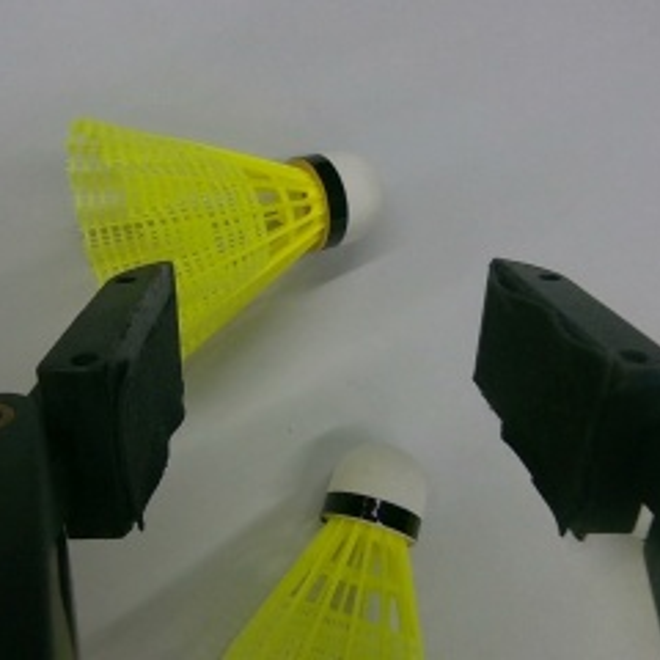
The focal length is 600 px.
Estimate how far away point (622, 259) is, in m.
0.196
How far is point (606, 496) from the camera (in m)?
0.082
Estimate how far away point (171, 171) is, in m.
0.140
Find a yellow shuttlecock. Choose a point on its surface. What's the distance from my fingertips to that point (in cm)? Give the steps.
Where the fingertips would meet: pixel (344, 340), depth ~ 11.2 cm
Yellow shuttlecock: pixel (221, 213), depth ~ 14.3 cm
Ahead = object depth - fingertip depth = 14.3 - 11.2 = 3.1 cm
Right of the fingertips ~ -2.7 cm
Down from the fingertips ~ -3.0 cm
Straight-line distance = sqrt(ahead**2 + right**2 + down**2) = sqrt(3.1**2 + (-2.7)**2 + (-3.0)**2) = 5.1 cm
